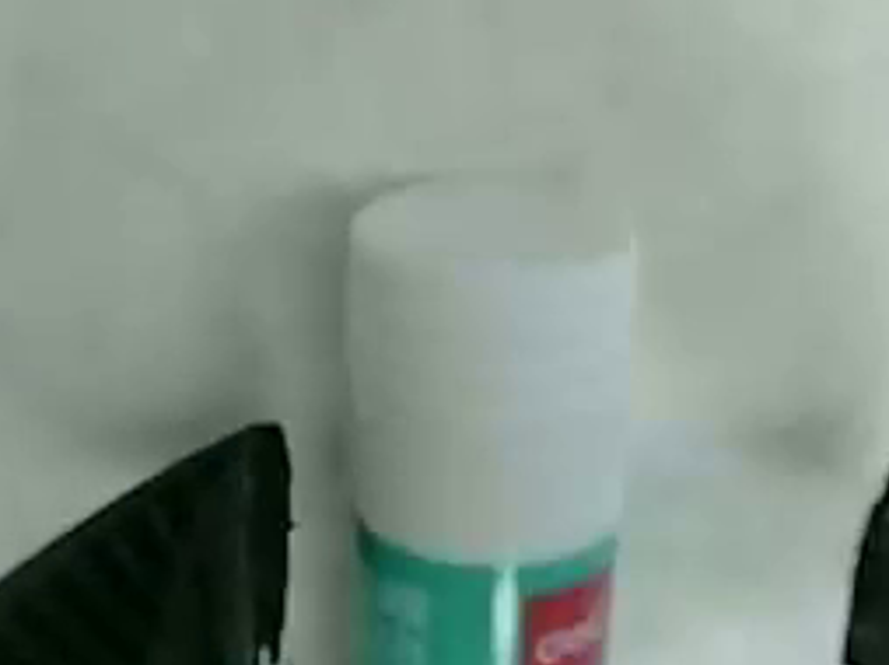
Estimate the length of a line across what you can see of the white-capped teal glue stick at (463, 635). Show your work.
Actual size ≈ 2.1 cm
Opposite edges: (365, 635), (607, 635)
Apparent size = 607 - 365 = 242 px
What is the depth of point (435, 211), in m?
0.133
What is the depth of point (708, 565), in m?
0.157
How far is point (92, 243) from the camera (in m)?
0.140
